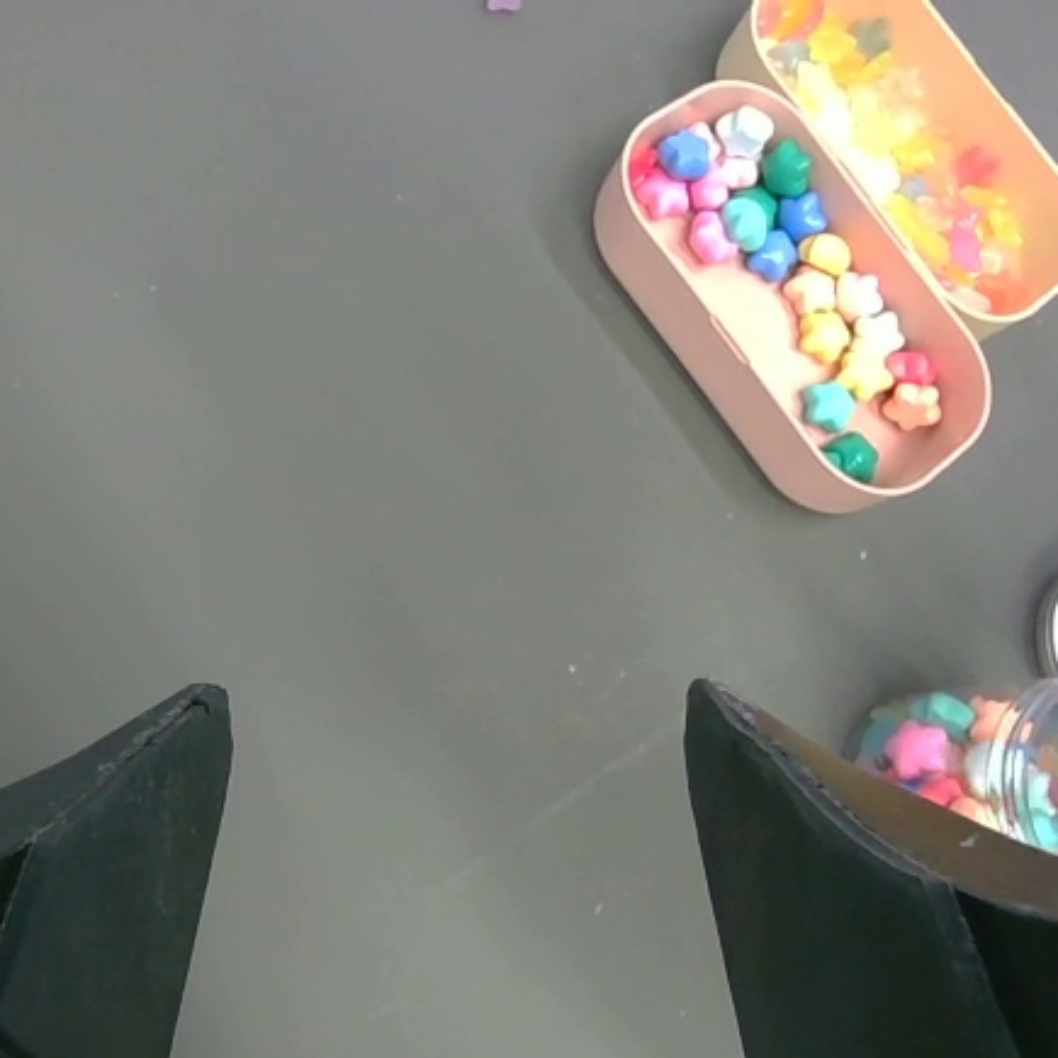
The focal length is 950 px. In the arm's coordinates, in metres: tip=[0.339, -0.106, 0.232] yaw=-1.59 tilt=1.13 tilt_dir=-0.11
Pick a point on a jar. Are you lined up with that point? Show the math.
Jar: pixel (1054, 764)
Where the gripper would land, going straight down: (341, 779)
Error right in the image ≈ 0.256 m
Error up in the image ≈ 0.005 m
Image right, in the arm's axes = (cos(yaw), sin(yaw)) = (cos(-1.59), sin(-1.59)) = (-0.019, -1.000)
Image up, in the arm's axes = (-sin(yaw), cos(yaw)) = (1.000, -0.019)
Move = error right · image right + error up · image up = 0.256 · (-0.019, -1.000) + 0.005 · (1.000, -0.019) = (0.000, -0.256) m
Goal = tip + move = (0.339, -0.106) + (0.000, -0.256) = (0.339, -0.362) m
Distance to move = √(0.000² + (-0.256)²) = 0.256 m
Lined up (within 0.02 m)? 0.256 ≥ 0.02, so no
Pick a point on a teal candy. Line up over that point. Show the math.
Teal candy: pixel (947, 711)
Where the gripper would land, going straight down: (341, 779)
Error right in the image ≈ 0.240 m
Error up in the image ≈ 0.029 m
Image right, in the arm's axes = (cos(yaw), sin(yaw)) = (cos(-1.59), sin(-1.59)) = (-0.019, -1.000)
Image up, in the arm's axes = (-sin(yaw), cos(yaw)) = (1.000, -0.019)
Move = error right · image right + error up · image up = 0.240 · (-0.019, -1.000) + 0.029 · (1.000, -0.019) = (0.024, -0.241) m
Goal = tip + move = (0.339, -0.106) + (0.024, -0.241) = (0.363, -0.347) m
Distance to move = √(0.024² + (-0.241)²) = 0.242 m
Lined up before the move (within 0.02 m)? 0.242 ≥ 0.02, so no
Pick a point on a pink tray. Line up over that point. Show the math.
Pink tray: pixel (730, 339)
Where the gripper would land, going straight down: (341, 779)
Error right in the image ≈ 0.146 m
Error up in the image ≈ 0.172 m
Image right, in the arm's axes = (cos(yaw), sin(yaw)) = (cos(-1.59), sin(-1.59)) = (-0.019, -1.000)
Image up, in the arm's axes = (-sin(yaw), cos(yaw)) = (1.000, -0.019)
Move = error right · image right + error up · image up = 0.146 · (-0.019, -1.000) + 0.172 · (1.000, -0.019) = (0.169, -0.149) m
Goal = tip + move = (0.339, -0.106) + (0.169, -0.149) = (0.508, -0.255) m
Distance to move = √(0.169² + (-0.149)²) = 0.225 m
Lined up before the move (within 0.02 m)? 0.225 ≥ 0.02, so no
